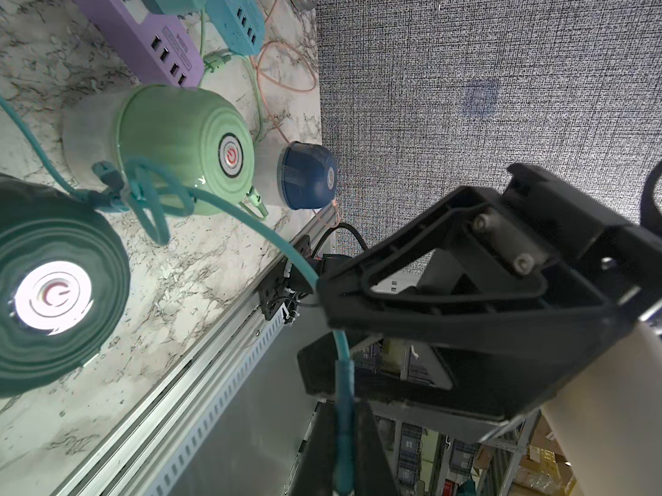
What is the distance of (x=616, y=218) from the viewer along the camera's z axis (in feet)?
0.345

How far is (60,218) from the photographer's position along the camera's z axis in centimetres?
12.3

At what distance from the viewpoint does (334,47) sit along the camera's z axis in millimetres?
666

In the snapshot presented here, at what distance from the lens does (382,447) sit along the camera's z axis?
0.248ft

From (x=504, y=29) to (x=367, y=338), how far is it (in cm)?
68.2

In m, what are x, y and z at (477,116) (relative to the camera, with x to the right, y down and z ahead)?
(0.314, -0.262, 0.638)

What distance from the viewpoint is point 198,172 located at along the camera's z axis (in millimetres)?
192

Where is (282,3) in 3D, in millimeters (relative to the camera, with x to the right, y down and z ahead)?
(-76, -359, 473)

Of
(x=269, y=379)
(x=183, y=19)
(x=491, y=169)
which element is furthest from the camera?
(x=491, y=169)

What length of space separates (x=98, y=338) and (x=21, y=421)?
14.6cm

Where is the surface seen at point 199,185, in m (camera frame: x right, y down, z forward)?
(-0.085, -0.038, 0.198)

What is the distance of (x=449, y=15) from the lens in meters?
0.579

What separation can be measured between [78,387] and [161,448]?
142 mm

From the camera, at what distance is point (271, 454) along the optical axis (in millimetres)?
645

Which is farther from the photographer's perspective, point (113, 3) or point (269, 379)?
point (269, 379)

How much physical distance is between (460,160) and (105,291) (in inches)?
27.86

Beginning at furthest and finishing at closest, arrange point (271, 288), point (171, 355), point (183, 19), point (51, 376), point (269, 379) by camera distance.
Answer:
1. point (269, 379)
2. point (271, 288)
3. point (171, 355)
4. point (183, 19)
5. point (51, 376)

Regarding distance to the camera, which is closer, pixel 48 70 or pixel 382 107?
pixel 48 70

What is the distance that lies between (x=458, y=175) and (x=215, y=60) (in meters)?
0.561

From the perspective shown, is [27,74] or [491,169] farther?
[491,169]

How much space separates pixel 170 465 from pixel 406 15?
79.3 centimetres

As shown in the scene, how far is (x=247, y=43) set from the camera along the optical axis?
1.173 ft

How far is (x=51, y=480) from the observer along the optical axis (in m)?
0.236
